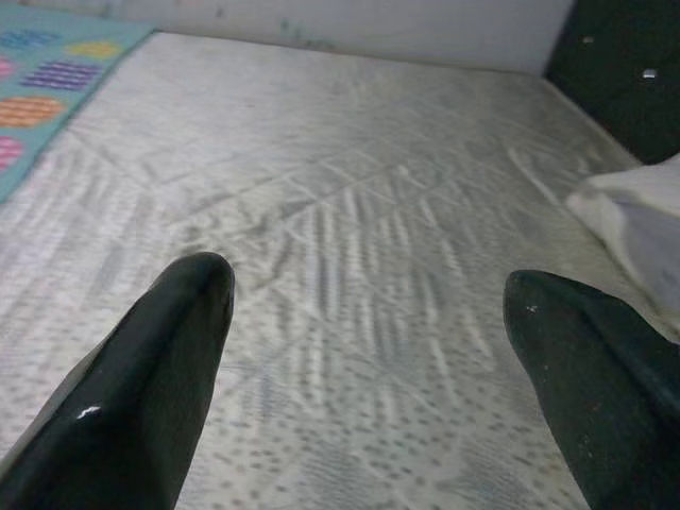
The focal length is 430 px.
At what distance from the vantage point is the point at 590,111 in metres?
1.156

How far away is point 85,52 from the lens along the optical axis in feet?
3.316

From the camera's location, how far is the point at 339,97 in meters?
1.039

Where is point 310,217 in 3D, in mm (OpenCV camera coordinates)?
(-53, -57, 676)

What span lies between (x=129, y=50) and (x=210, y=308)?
1.211 meters

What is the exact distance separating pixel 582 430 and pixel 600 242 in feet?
2.579

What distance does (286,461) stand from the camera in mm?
400

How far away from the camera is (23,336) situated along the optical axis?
1.508 ft

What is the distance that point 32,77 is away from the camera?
2.924 feet

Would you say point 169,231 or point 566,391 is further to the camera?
point 169,231

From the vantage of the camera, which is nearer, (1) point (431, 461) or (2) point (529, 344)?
(2) point (529, 344)

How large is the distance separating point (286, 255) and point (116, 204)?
0.270 m

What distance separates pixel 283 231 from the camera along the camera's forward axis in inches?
25.31

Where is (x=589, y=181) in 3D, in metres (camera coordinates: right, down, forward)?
(0.446, -0.133, 0.788)

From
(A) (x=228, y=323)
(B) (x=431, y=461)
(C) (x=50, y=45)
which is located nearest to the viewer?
(A) (x=228, y=323)

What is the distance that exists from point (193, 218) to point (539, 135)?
833 mm

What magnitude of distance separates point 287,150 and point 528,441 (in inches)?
24.29

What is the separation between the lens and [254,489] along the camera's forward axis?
38.0 centimetres

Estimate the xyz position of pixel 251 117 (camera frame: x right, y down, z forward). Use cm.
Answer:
(-19.5, -28.5, 89.9)

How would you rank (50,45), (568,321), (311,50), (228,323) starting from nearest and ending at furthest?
(568,321)
(228,323)
(50,45)
(311,50)

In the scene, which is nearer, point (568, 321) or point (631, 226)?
point (568, 321)

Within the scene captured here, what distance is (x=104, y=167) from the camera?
0.703m

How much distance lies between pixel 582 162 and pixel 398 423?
810 millimetres
